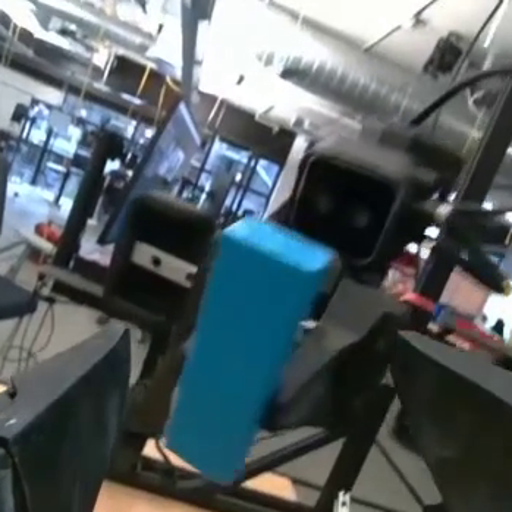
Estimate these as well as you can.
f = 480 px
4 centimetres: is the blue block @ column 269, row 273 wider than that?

No

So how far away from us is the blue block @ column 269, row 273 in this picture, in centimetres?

11.8 centimetres

